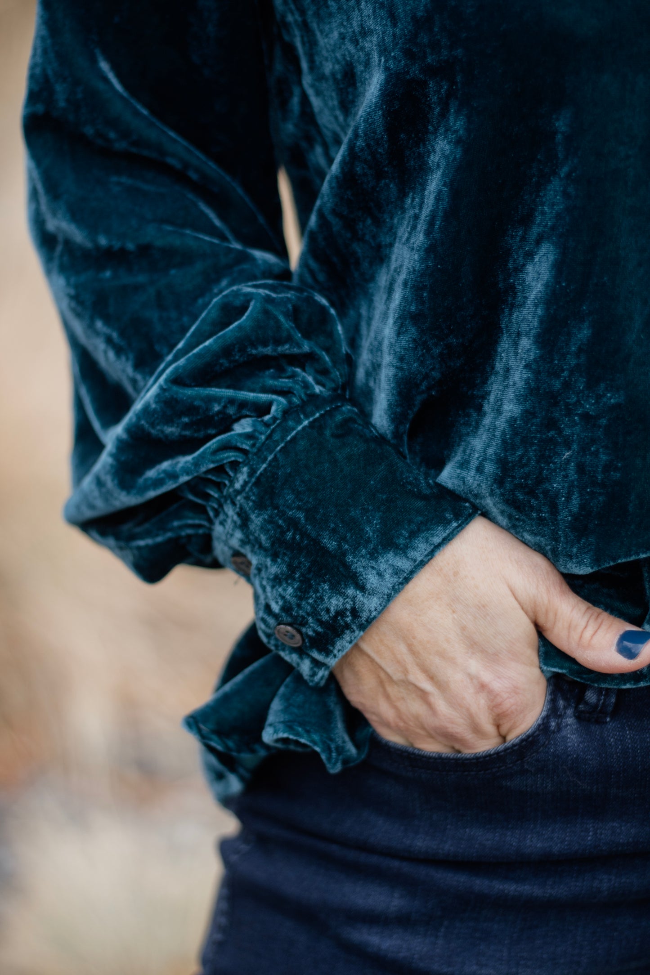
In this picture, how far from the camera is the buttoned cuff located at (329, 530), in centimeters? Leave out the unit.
39
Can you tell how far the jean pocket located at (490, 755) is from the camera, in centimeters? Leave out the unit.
42
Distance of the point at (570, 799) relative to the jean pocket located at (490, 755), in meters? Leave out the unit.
0.04
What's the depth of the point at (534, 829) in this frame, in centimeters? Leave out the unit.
42
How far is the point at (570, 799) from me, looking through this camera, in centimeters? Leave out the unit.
42
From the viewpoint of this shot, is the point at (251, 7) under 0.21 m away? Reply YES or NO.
NO.
